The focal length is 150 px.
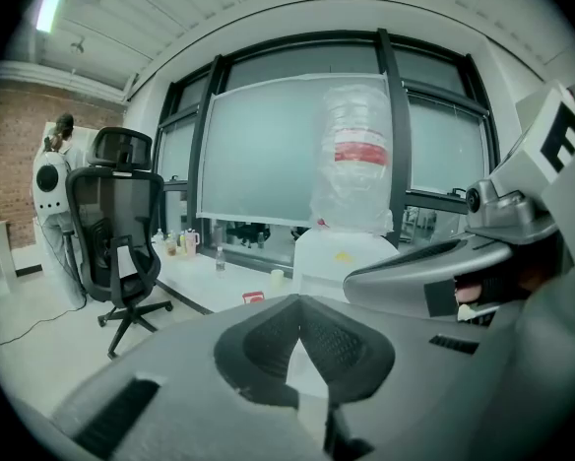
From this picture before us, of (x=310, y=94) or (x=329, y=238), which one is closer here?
(x=329, y=238)

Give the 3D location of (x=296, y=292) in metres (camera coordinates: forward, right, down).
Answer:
(0.452, 0.028, 0.195)

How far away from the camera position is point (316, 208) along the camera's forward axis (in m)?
0.476

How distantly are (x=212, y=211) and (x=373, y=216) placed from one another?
1.348 meters

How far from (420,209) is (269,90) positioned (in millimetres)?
1544

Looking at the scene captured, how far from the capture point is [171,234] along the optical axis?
1340 mm

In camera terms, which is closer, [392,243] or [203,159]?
[392,243]

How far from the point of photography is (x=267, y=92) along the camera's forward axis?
0.972 meters

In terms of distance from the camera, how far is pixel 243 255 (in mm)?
1325

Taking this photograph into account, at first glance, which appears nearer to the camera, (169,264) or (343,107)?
(343,107)

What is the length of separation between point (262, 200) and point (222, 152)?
0.615 meters

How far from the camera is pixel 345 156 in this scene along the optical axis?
0.370m

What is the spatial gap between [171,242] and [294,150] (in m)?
1.396

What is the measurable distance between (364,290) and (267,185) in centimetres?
111.5

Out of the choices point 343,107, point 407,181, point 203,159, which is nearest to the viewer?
point 343,107

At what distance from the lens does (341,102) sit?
1.108ft

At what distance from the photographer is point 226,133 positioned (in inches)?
45.22

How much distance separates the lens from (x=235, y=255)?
52.07 inches

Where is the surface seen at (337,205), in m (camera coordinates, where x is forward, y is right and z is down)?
(0.408, 0.143, -0.072)

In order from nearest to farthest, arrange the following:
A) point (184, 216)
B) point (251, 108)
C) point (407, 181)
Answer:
point (407, 181)
point (251, 108)
point (184, 216)

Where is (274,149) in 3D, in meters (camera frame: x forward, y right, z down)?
(1.041, -0.108, -0.618)

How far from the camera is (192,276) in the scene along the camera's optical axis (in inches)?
41.51

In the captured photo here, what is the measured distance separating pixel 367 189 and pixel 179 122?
2.101 metres
